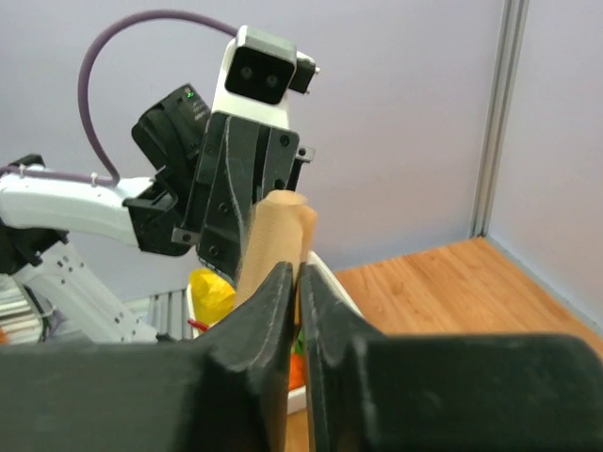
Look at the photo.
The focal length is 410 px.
From the lens, pixel (7, 37) is about 606 millimeters away.
From the lens, pixel (316, 49) is about 729 millimeters away.
From the lens, pixel (325, 135) is about 817 millimeters away.
From the lens, pixel (583, 172) is about 706 millimeters away.
From the lens, pixel (404, 427) is about 30 millimeters away.
